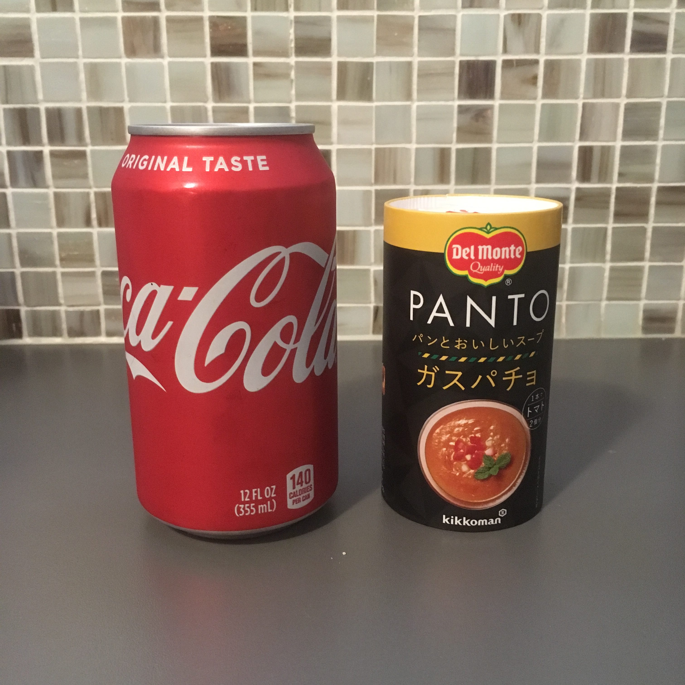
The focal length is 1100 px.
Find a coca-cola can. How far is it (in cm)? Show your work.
Pixel: (228, 322)
Edge pixels: (221, 124), (238, 535)
Size in pixels = √((238 − 221)² + (535 − 124)²) = 411 px
True size ≈ 12.2 cm
Depth = focal length × true size / size in pixels = 1100 × 12.2 / 411 = 32.7 cm
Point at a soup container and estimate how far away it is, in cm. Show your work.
Pixel: (467, 357)
Edge pixels: (461, 529), (473, 195)
Size in pixels = √((473 − 461)² + (529 − 195)²) = 334 px
True size ≈ 10.3 cm
Depth = focal length × true size / size in pixels = 1100 × 10.3 / 334 = 33.9 cm
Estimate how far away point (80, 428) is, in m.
0.43
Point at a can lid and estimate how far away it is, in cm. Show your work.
Pixel: (221, 129)
Edge pixels: (128, 130), (313, 129)
Size in pixels = √((313 − 128)² + (130 − 129)²) = 185 px
True size ≈ 5.3 cm
Depth = focal length × true size / size in pixels = 1100 × 5.3 / 185 = 31.5 cm
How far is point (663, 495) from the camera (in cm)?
37.3
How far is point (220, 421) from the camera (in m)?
0.33
